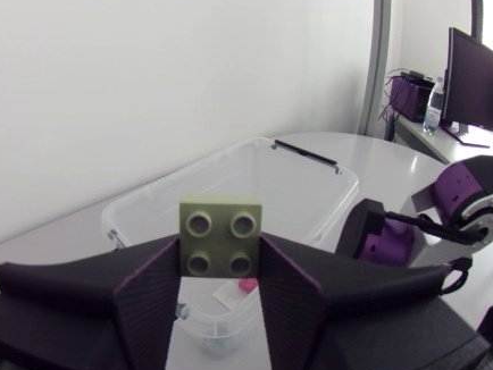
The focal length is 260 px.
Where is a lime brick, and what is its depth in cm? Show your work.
Pixel: (220, 237)
Opposite edges: (218, 277), (221, 196)
Span in the image = sqrt((221 - 218)^2 + (277 - 196)^2) = 81 px
Actual span ≈ 3.3 cm
Distance = focal length * actual span / span in the image = 260 * 3.3 / 81 = 10.6 cm
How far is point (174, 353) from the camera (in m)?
0.274
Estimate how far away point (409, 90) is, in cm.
101.4
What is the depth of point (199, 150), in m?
0.707
